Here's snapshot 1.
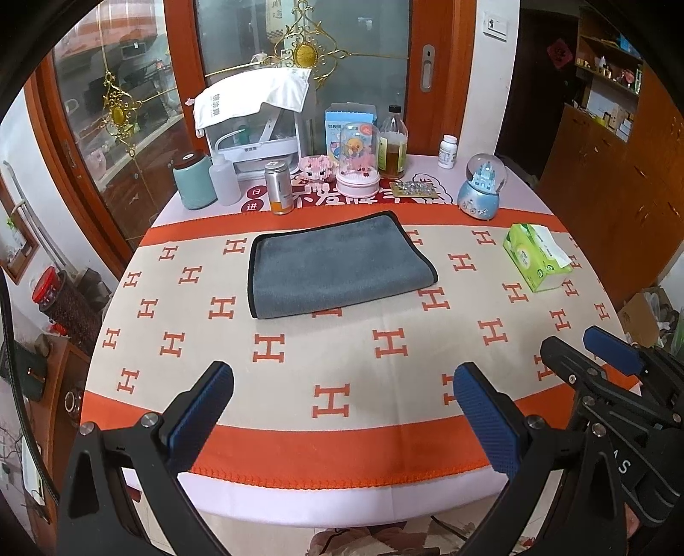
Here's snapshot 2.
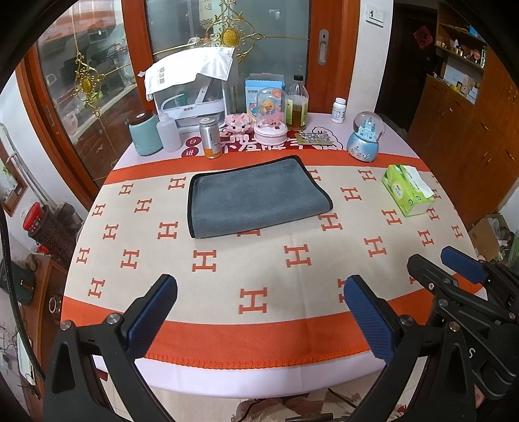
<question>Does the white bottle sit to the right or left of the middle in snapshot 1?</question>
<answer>right</answer>
